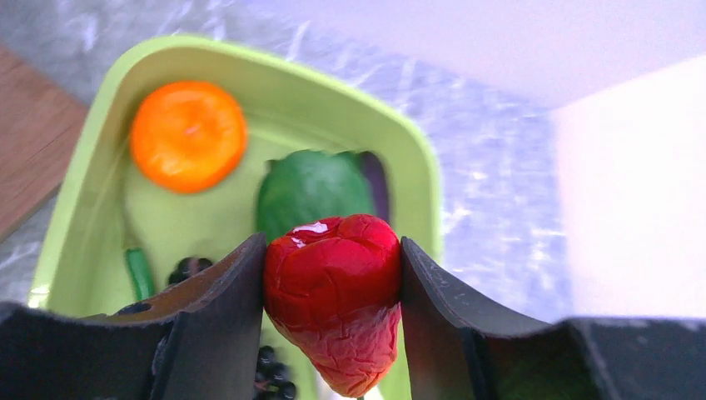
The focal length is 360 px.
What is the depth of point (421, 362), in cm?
9.5
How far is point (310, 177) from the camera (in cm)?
27.8
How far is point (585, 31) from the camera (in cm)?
41.7
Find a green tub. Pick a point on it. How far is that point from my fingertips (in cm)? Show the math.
Where the fingertips would meet: at (337, 244), depth: about 14.9 cm
Green tub: at (307, 112), depth: about 33.0 cm
Forward = object depth - fingertip depth = 33.0 - 14.9 = 18.1 cm
Right of the fingertips: about -3.5 cm
Down from the fingertips: about -9.9 cm
Straight-line distance = sqrt(forward^2 + right^2 + down^2) = sqrt(18.1^2 + (-3.5)^2 + (-9.9)^2) = 20.9 cm
